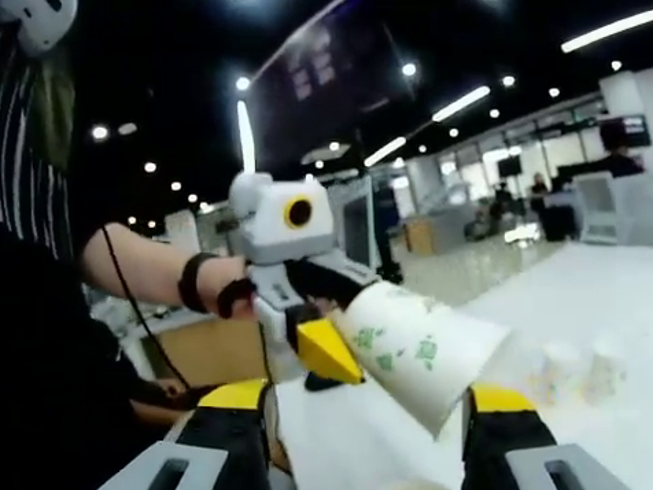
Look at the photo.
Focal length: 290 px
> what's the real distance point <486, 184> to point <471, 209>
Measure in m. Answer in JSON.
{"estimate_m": 0.55}
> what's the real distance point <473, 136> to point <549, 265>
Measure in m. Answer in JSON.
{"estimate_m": 4.71}
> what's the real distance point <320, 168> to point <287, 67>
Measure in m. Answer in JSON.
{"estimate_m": 5.02}
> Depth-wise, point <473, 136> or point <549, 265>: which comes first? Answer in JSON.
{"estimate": "point <549, 265>"}
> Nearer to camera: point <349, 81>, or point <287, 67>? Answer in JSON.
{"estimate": "point <349, 81>"}
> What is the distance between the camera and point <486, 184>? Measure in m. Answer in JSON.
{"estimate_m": 4.63}
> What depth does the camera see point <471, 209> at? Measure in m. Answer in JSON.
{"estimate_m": 4.78}
